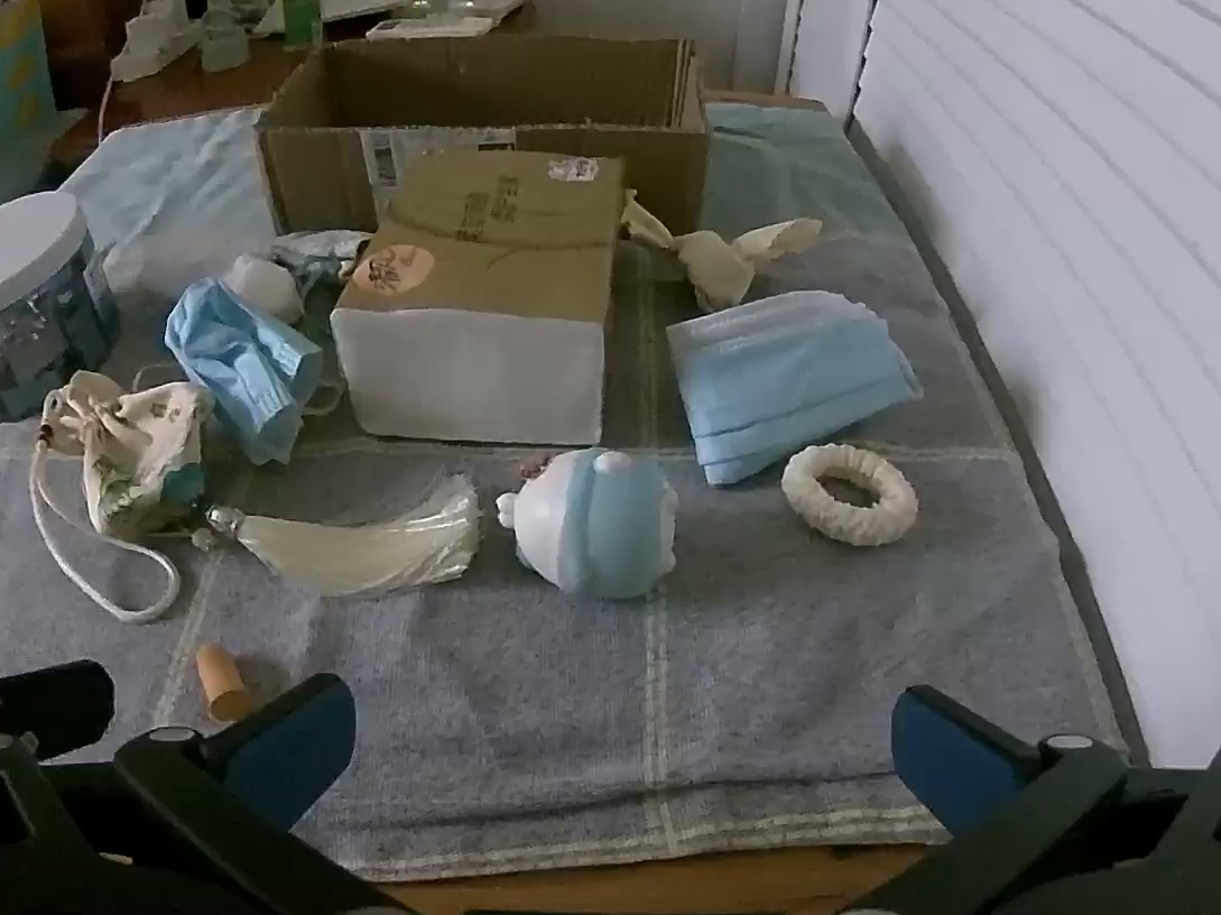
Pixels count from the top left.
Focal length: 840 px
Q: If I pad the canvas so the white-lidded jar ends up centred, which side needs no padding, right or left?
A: Right.
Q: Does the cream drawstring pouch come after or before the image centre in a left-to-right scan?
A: Before.
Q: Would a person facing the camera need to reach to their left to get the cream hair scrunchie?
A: Yes.
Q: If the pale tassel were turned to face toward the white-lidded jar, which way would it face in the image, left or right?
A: Left.
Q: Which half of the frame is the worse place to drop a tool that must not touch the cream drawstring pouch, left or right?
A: Left.
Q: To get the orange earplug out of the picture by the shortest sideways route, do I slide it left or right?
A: Left.
